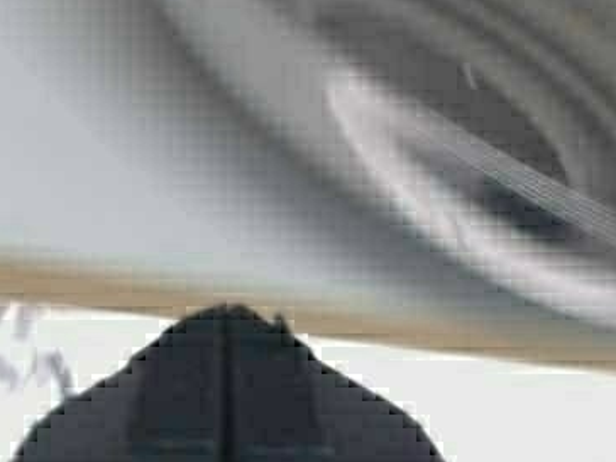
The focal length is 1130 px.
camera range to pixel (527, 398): 33.2 inches
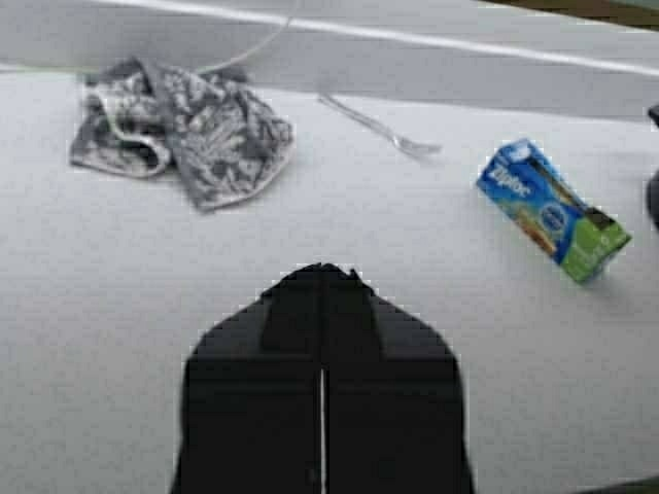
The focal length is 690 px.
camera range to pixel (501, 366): 26.5 inches
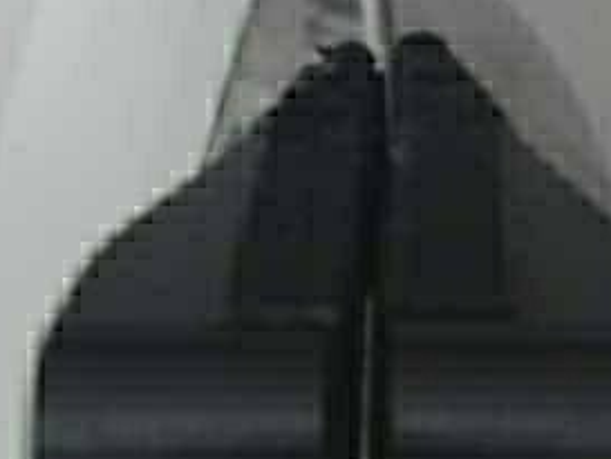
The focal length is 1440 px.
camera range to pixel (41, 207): 18.0 inches
